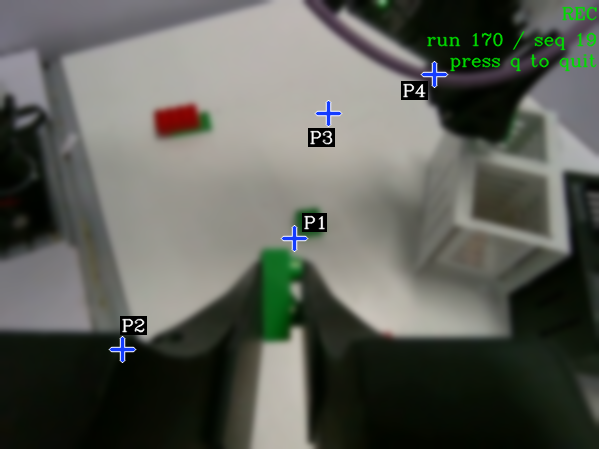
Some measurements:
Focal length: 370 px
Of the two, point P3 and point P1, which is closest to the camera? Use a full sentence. Of the two, point P3 and point P1, the one nearest the camera is point P1.
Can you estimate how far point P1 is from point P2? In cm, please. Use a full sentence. The distance separating point P2 and point P1 is roughly 44.5 centimetres.
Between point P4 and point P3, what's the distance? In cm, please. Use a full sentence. The real-world distance between point P4 and point P3 is approximately 32.0 centimetres.
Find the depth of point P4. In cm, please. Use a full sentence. The range from the camera to point P4 is 28.3 centimetres.
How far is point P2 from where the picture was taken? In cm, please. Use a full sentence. The distance from the camera to point P2 is 3.4 centimetres.
